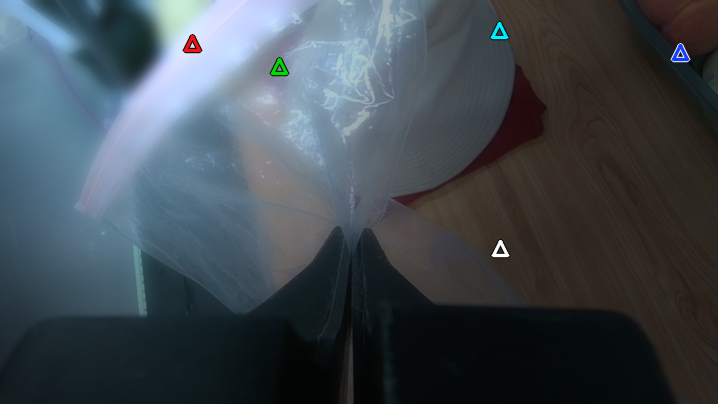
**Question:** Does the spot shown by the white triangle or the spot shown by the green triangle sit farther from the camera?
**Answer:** The spot shown by the white triangle.

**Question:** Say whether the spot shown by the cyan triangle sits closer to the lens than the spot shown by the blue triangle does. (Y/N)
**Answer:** N

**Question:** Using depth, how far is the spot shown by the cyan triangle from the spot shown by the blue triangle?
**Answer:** Roughly 6.3 inches.

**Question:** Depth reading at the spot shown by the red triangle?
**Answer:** Its depth is about 6.1 inches.

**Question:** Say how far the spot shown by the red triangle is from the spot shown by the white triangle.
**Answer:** It's about 13.5 inches.

